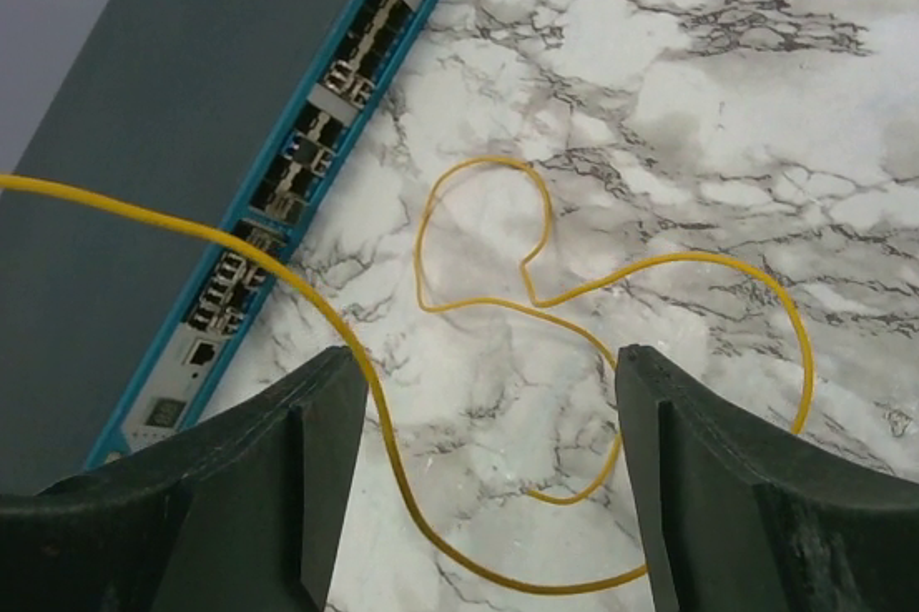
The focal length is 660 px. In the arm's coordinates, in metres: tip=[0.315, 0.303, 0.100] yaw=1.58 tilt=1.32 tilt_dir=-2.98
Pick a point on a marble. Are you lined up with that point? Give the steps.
Marble: pixel (780, 74)
Where the gripper would land, going straight down: (634, 423)
Offset right in the picture: about 0.066 m
Offset up in the picture: about 0.112 m
Picture right, in the arm's axes = (cos(yaw), sin(yaw)) = (cos(1.58), sin(1.58)) = (-0.009, 1.000)
Picture up, in the arm's axes = (-sin(yaw), cos(yaw)) = (-1.000, -0.009)
Move = offset right * picture right + offset up * picture up = 0.066 * (-0.009, 1.000) + 0.112 * (-1.000, -0.009) = (-0.113, 0.065) m
Target = tip + move = (0.315, 0.303) + (-0.113, 0.065) = (0.202, 0.368) m
Distance to move = sqrt((-0.113)^2 + 0.065^2) = 0.130 m
Lined up (within 0.02 m)? 0.130 >= 0.02, so no
